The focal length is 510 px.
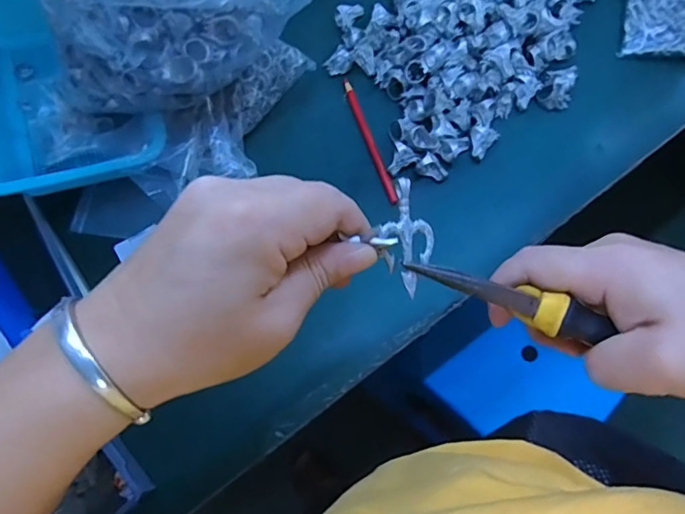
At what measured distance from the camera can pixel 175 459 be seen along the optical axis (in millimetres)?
519

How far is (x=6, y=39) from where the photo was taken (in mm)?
622

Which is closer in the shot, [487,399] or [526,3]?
[526,3]

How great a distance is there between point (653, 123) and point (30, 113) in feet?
2.414

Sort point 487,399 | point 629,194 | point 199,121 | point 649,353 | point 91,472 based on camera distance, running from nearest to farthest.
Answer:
point 649,353, point 91,472, point 199,121, point 487,399, point 629,194

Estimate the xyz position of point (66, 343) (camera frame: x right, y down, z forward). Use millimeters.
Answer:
(-92, 29, 173)

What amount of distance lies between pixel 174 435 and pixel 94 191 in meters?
0.287

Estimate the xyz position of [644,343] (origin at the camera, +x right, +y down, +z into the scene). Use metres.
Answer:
(0.124, 0.035, 0.205)

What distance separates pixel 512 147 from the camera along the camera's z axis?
599 millimetres

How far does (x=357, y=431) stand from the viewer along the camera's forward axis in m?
1.155

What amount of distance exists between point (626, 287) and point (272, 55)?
0.483m

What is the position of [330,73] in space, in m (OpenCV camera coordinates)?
(-0.015, -0.224, 0.626)

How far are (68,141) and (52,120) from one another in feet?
0.089

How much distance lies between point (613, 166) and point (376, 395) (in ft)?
2.422

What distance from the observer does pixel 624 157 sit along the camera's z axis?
1.930 feet

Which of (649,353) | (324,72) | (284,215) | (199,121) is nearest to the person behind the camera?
(284,215)

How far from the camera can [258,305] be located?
7.02 inches

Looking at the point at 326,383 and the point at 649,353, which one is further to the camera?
the point at 326,383

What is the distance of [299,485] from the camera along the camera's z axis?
1136 mm

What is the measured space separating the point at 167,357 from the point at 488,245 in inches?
17.76

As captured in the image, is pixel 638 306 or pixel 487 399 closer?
pixel 638 306

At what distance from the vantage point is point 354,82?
62.6 centimetres

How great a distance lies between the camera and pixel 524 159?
598 millimetres
